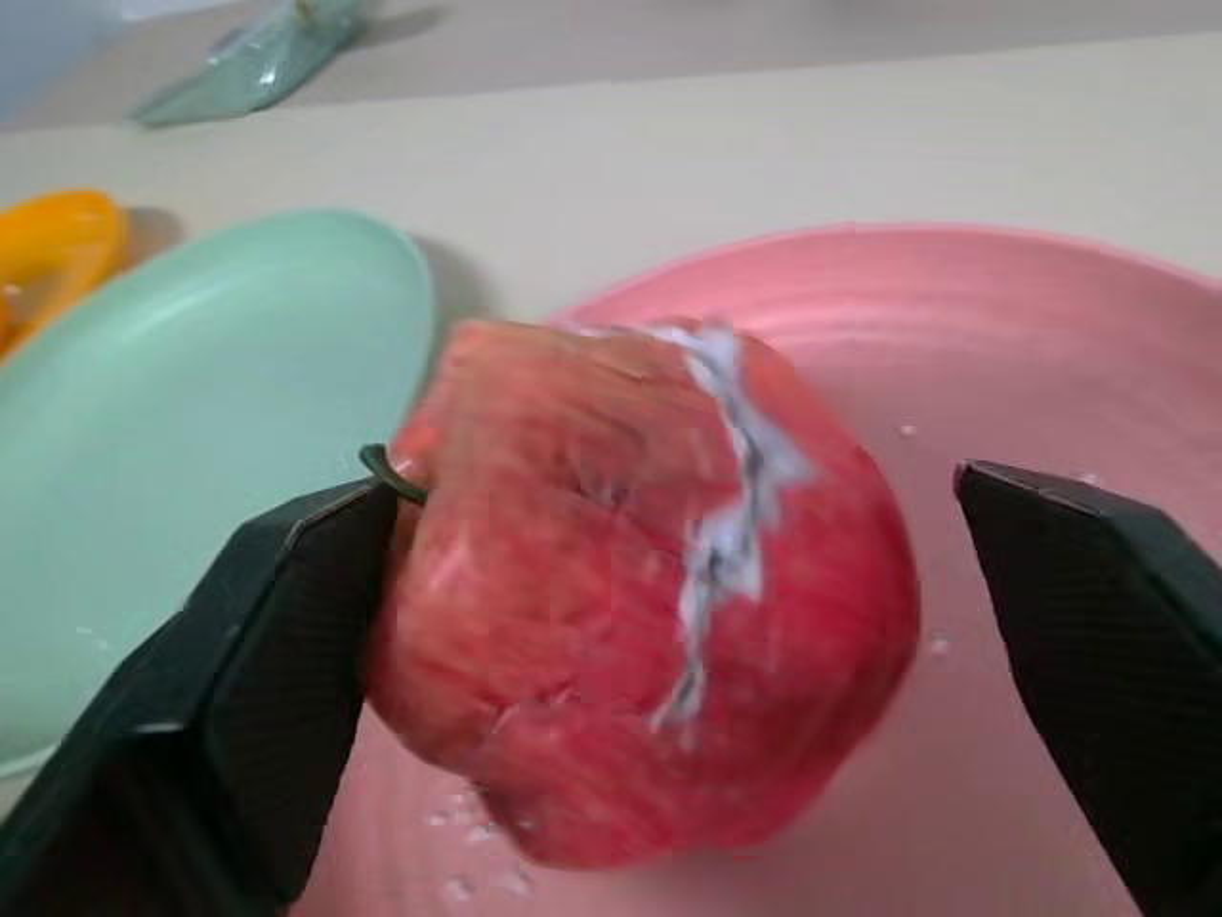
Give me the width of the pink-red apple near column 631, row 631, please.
about 6.1 centimetres
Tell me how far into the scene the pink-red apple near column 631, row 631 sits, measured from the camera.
about 8.2 centimetres
